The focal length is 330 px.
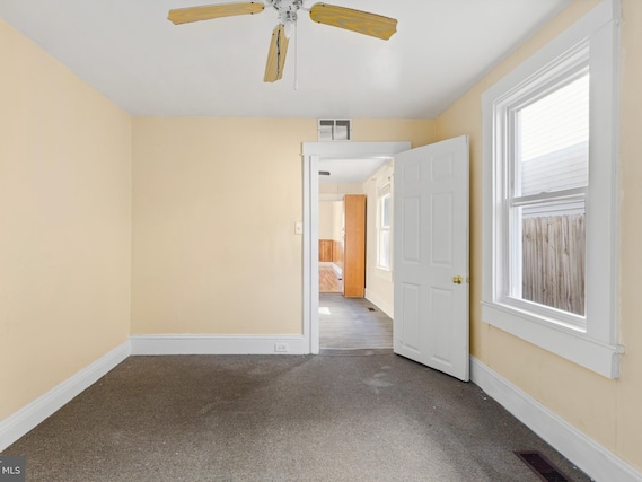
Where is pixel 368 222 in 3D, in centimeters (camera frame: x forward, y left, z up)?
(671, -96, 37)

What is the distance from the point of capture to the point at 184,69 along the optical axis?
2.37 metres

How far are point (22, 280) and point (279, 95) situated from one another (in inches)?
90.1

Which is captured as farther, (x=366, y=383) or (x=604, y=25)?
(x=366, y=383)

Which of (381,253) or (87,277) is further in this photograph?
(381,253)

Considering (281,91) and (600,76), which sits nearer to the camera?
(600,76)

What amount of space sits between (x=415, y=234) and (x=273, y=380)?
72.8 inches

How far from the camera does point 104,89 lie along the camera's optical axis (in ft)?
8.75

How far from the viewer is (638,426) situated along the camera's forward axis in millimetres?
1495

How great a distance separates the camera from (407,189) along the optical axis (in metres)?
3.22

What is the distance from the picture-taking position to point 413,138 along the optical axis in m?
3.47

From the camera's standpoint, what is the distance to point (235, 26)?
190 cm

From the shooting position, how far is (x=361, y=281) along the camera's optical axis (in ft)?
22.1

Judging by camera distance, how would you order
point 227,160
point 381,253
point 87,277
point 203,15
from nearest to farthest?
point 203,15 < point 87,277 < point 227,160 < point 381,253

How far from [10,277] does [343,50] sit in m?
2.49

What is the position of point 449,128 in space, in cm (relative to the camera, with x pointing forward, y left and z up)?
(316, -122, 108)

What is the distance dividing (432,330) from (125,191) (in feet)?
10.7

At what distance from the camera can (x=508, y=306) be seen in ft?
7.71

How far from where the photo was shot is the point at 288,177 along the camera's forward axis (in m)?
3.38

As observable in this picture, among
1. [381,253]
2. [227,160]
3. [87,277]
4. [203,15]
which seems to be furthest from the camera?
[381,253]

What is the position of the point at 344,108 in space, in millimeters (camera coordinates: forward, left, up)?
(3164, -224, 1279)

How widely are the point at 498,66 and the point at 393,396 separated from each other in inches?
101

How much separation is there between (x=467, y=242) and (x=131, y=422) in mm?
2788
